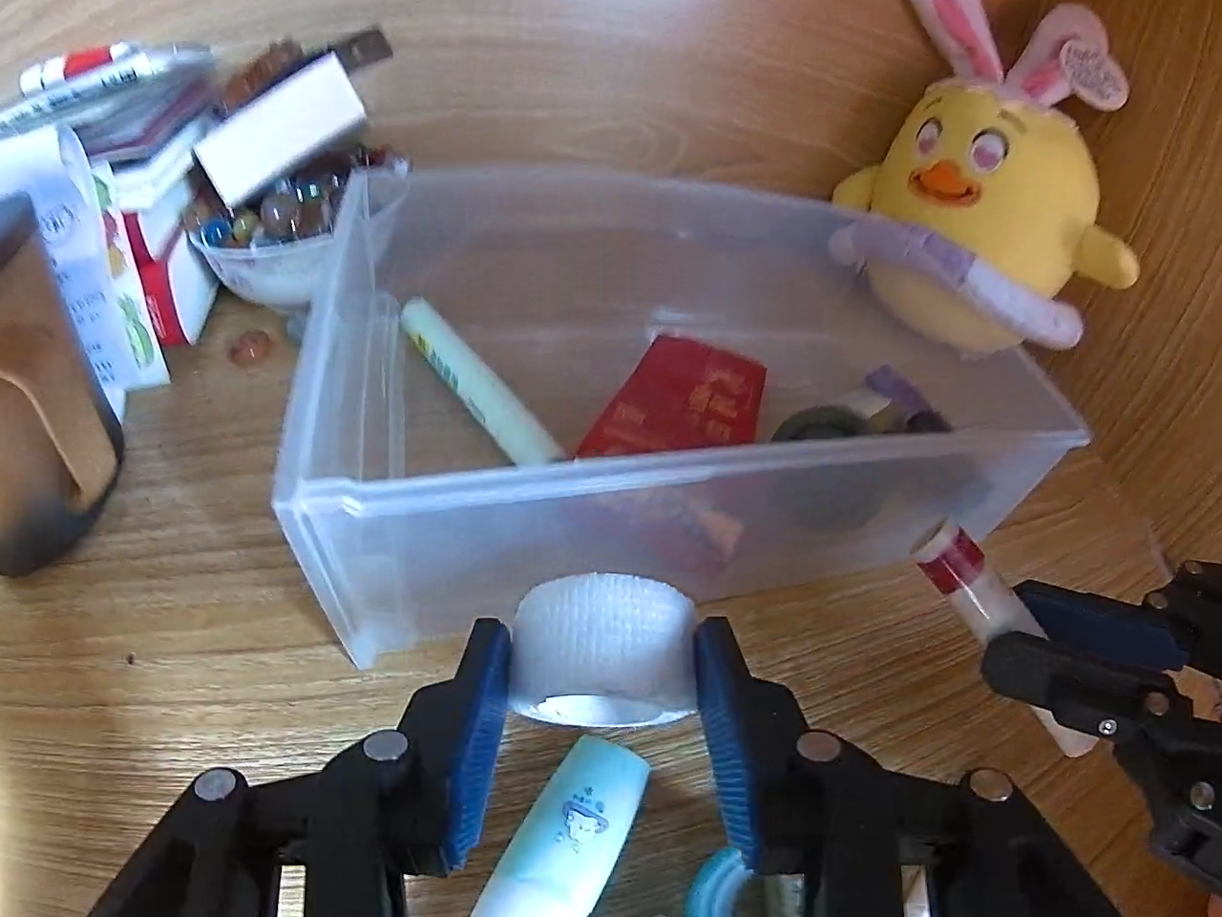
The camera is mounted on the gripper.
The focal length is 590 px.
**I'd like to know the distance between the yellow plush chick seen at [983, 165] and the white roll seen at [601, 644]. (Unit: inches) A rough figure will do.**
About 13 in, straight-line.

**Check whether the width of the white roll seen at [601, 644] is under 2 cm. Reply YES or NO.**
NO

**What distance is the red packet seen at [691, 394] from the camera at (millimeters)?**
Around 234 mm.

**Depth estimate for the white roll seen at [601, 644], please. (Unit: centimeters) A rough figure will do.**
Approximately 11 cm.

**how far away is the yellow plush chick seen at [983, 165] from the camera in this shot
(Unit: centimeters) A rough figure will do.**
It's roughly 24 cm from the lens.

